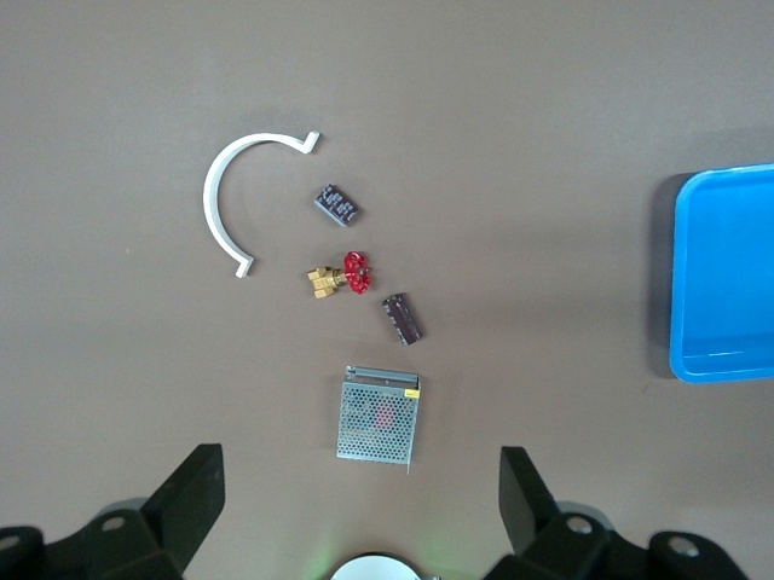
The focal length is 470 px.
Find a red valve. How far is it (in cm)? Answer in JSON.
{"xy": [356, 265], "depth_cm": 56.0}
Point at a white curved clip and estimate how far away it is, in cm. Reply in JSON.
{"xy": [221, 162], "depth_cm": 55.7}
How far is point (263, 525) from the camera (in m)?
0.69
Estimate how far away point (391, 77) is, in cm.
54.2
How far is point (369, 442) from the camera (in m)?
0.62
